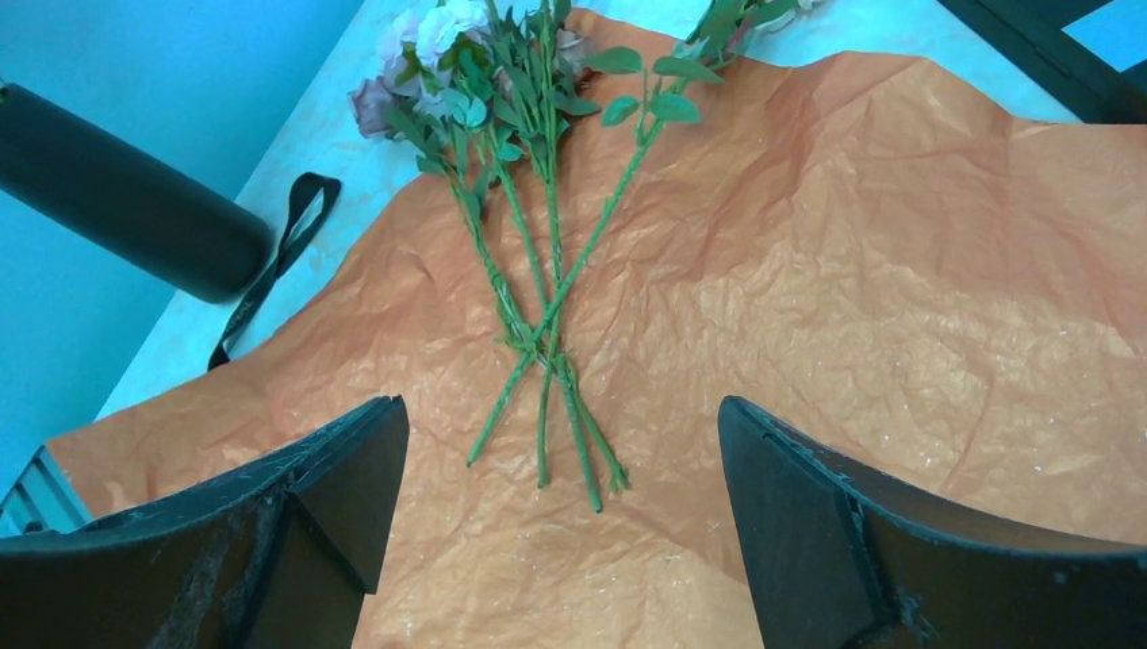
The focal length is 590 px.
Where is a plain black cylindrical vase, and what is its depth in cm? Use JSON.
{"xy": [77, 175], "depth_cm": 45.3}
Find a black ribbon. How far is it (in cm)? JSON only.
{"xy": [313, 185], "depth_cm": 56.7}
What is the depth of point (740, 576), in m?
0.26
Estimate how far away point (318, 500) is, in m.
0.10
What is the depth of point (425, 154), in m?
0.50
